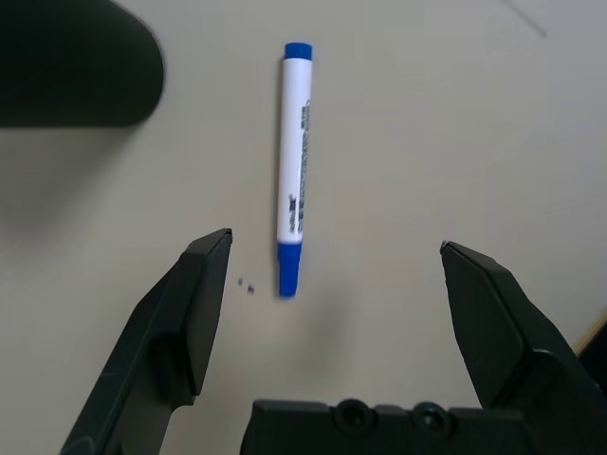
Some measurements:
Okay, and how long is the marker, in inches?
5 inches.

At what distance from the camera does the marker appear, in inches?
8 inches.

